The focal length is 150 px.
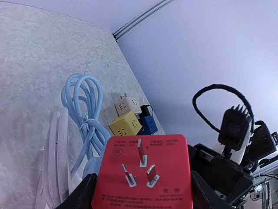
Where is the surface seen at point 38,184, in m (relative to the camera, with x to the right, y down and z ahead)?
(-0.171, 0.135, 0.196)

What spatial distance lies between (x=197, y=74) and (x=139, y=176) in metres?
0.669

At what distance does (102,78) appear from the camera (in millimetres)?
496

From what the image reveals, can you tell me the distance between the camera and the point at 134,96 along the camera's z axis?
0.623 metres

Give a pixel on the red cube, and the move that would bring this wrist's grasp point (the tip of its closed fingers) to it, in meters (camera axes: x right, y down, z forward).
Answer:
[143, 174], offset (0.001, -0.010, -0.010)

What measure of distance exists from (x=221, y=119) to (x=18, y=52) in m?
0.787

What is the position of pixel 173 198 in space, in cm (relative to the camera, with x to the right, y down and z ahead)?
(1.9, 5.1, 7.2)

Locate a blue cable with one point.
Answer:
(82, 104)

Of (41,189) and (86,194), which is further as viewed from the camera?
(41,189)

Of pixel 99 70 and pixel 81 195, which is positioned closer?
pixel 81 195

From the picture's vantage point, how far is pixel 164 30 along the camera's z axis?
69.8 centimetres

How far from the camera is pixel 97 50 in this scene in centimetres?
54.6

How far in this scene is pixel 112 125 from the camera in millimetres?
413

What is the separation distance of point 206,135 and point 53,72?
0.684m

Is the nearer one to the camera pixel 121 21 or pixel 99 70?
pixel 99 70

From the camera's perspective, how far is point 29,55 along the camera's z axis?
0.924ft

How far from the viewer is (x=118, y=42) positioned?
0.816m

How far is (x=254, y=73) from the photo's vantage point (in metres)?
0.549

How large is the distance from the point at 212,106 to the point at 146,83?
34.8 cm
